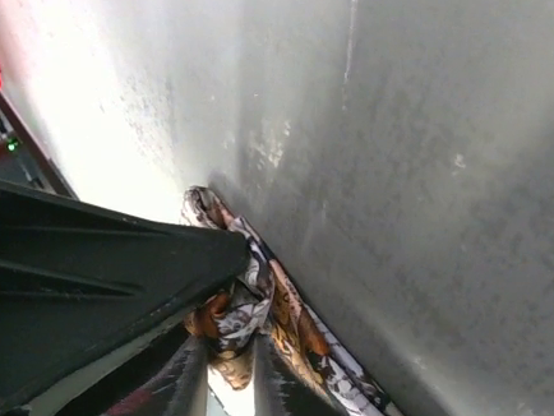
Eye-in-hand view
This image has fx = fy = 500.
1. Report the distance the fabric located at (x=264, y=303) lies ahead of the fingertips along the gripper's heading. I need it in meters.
Roughly 0.009 m ahead of the tips.
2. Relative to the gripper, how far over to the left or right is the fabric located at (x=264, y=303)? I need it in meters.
About 0.010 m to the right, I think.
